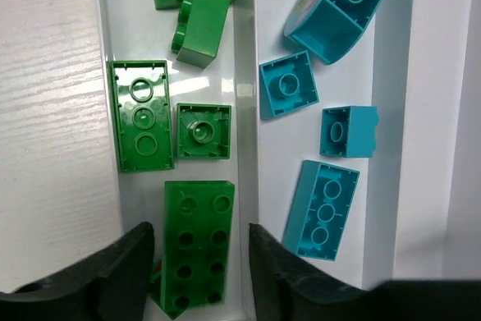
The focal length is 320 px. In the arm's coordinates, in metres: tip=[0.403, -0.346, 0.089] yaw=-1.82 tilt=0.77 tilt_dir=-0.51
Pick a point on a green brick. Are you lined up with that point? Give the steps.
Green brick: pixel (139, 84)
Going straight down, the gripper lands at: (190, 218)
Gap right in the picture ≈ -0.025 m
Gap up in the picture ≈ 0.075 m
Picture right, in the arm's axes = (cos(yaw), sin(yaw)) = (cos(-1.82), sin(-1.82)) = (-0.247, -0.969)
Picture up, in the arm's axes = (-sin(yaw), cos(yaw)) = (0.969, -0.247)
Move = gap right × picture right + gap up × picture up = -0.025 × (-0.247, -0.969) + 0.075 × (0.969, -0.247) = (0.079, 0.006) m
Target = tip + move = (0.403, -0.346) + (0.079, 0.006) = (0.482, -0.340) m
Distance to move = √(0.079² + 0.006²) = 0.079 m
Lined up (within 0.02 m)? 0.079 ≥ 0.02, so no
